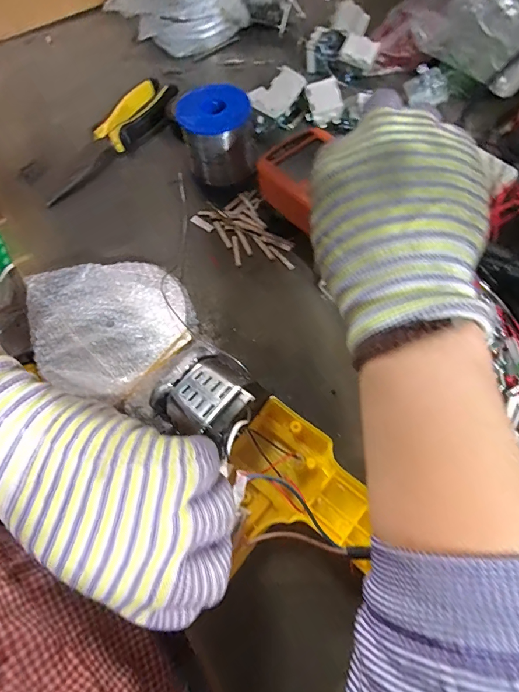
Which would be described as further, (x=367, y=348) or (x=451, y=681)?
(x=367, y=348)

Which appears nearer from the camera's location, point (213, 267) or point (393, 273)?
point (393, 273)

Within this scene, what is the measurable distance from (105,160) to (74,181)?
1.51 inches

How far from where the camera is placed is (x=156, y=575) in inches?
6.07

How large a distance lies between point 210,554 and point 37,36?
0.674 m

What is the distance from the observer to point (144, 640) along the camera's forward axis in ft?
0.810

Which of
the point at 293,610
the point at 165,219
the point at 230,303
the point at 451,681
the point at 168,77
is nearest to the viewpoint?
the point at 451,681

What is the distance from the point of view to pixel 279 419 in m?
0.269

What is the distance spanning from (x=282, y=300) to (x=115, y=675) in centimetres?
26.7

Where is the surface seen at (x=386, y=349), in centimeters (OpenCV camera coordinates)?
(5.5, 0.1, 17.0)

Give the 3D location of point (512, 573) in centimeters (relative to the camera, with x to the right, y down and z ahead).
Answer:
(8.1, 7.3, 12.6)

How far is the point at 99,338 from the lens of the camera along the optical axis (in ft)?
0.948

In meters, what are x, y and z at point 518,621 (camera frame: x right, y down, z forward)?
(0.079, 0.084, 0.120)

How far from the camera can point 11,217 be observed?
38.0 cm

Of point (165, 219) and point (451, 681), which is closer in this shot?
point (451, 681)

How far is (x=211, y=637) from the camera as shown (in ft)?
0.780

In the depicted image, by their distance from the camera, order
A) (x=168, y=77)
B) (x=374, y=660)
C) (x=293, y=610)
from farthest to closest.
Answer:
(x=168, y=77)
(x=293, y=610)
(x=374, y=660)

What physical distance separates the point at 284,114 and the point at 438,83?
0.520 ft

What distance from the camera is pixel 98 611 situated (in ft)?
0.779

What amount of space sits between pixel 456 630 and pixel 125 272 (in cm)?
29.6

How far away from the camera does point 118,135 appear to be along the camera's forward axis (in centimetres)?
40.8

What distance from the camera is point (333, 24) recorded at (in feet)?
1.525

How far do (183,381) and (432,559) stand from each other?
0.166 meters
